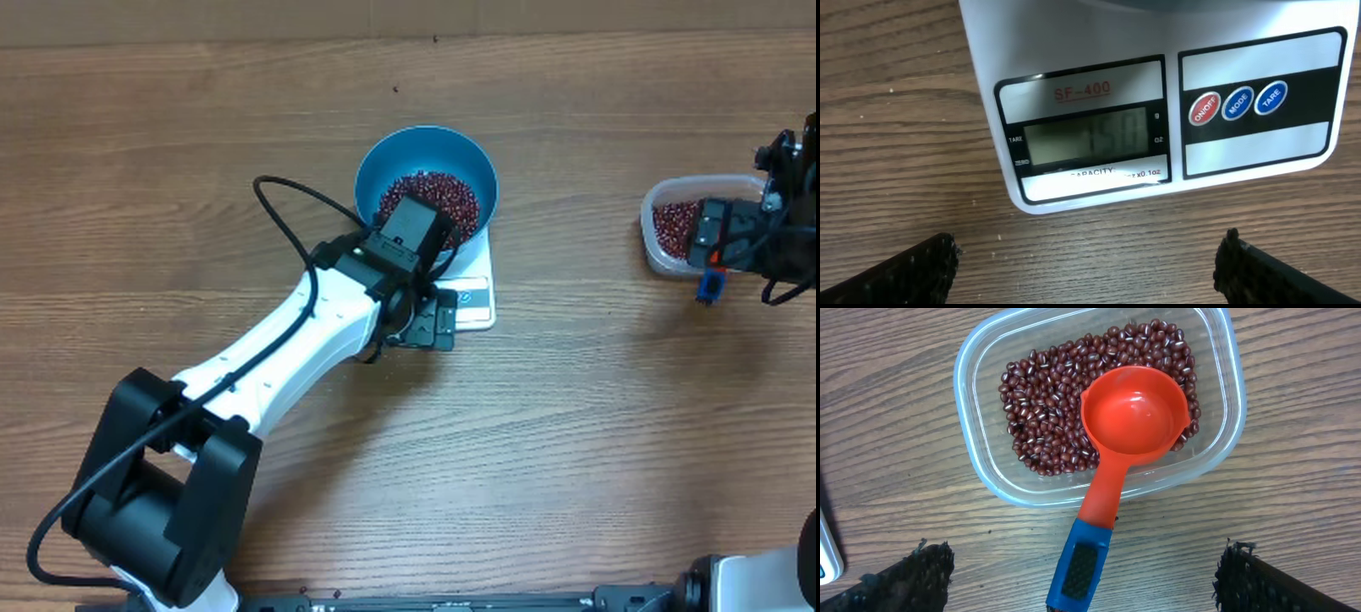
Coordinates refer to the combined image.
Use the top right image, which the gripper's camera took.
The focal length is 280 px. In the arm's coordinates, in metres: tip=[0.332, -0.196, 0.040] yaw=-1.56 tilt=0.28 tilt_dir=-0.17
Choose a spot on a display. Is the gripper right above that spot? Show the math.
Display: at (1086, 134)
Where the gripper would land: (1085, 213)
Offset right in the picture ≈ -0.001 m
Offset up in the picture ≈ 0.037 m
Picture right, in the arm's axes = (cos(yaw), sin(yaw)) = (cos(-1.56), sin(-1.56)) = (0.011, -1.000)
Picture up, in the arm's axes = (-sin(yaw), cos(yaw)) = (1.000, 0.011)
Move = offset right × picture right + offset up × picture up = -0.001 × (0.011, -1.000) + 0.037 × (1.000, 0.011) = (0.037, 0.001) m
Target = tip + move = (0.332, -0.196) + (0.037, 0.001) = (0.369, -0.195) m
Distance to move = √(0.037² + 0.001²) = 0.037 m
Lined up (within 0.02 m)? 0.037 ≥ 0.02, so no
